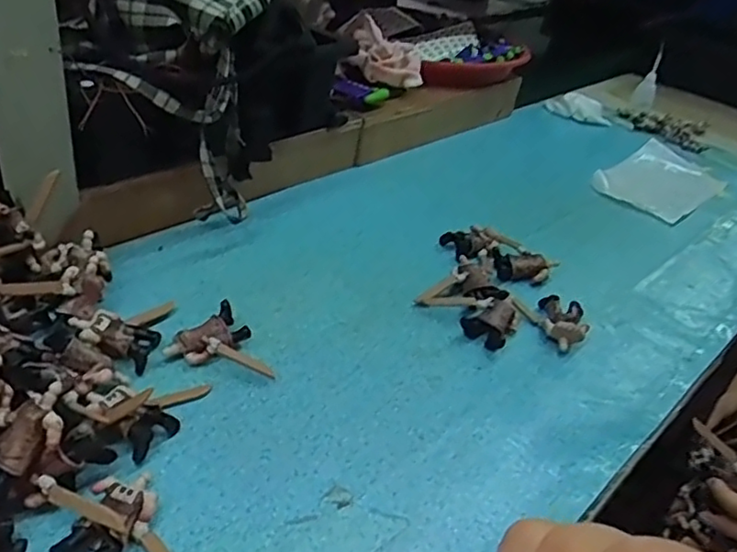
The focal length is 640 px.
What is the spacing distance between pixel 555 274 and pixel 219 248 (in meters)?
0.322

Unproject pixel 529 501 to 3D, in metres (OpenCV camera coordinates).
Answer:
(0.102, 0.144, 0.416)

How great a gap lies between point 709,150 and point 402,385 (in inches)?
31.59

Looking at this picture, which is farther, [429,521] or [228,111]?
[228,111]

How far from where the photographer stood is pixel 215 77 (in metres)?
0.509

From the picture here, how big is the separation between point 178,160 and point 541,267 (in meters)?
0.350

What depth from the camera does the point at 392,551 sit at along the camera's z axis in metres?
0.367

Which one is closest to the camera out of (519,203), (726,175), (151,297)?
(151,297)

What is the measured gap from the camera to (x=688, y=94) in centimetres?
120.7

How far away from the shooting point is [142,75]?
471mm

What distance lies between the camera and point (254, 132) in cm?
56.7

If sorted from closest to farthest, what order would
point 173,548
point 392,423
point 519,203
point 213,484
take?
1. point 173,548
2. point 213,484
3. point 392,423
4. point 519,203

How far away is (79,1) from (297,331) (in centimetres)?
31.2

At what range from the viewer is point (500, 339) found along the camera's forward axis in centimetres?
52.2

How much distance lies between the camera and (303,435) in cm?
42.2

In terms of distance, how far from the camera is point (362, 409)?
0.454 metres

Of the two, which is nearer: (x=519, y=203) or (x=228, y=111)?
(x=228, y=111)

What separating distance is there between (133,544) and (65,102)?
0.984 ft

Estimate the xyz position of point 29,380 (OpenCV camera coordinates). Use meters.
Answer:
(-0.203, 0.063, 0.374)

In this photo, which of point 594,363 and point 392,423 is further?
point 594,363

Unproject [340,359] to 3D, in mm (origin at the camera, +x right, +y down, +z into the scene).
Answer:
(-21, 64, 490)

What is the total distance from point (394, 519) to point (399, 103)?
55.8cm

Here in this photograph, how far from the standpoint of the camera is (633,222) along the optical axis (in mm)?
799
